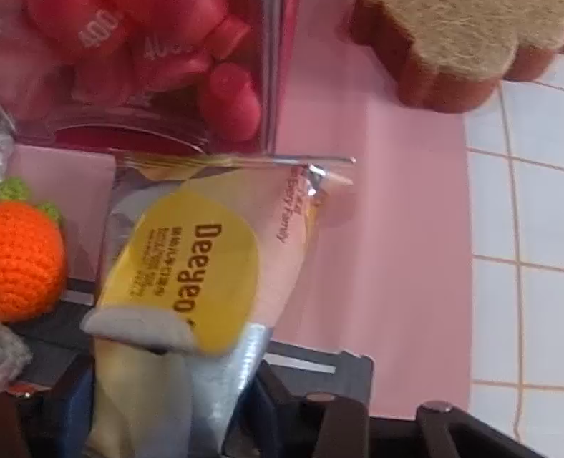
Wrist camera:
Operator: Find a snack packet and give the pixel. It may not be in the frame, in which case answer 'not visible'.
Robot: (196, 284)
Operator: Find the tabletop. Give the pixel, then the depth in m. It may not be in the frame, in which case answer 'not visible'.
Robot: (539, 207), 0.210 m
